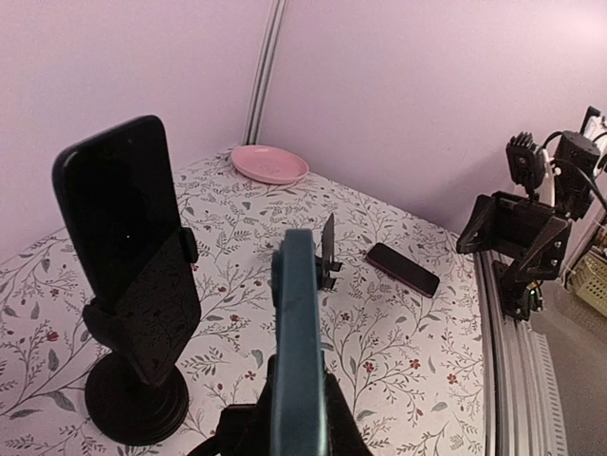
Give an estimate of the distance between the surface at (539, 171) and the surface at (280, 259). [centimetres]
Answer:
30.0 centimetres.
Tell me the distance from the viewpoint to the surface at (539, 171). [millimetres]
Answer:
255 millimetres.
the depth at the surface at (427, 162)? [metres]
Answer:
0.772 metres.
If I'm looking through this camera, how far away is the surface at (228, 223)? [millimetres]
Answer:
575 millimetres.
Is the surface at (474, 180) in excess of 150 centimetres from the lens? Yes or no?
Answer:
No.
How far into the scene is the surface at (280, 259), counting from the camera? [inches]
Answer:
3.3 inches.
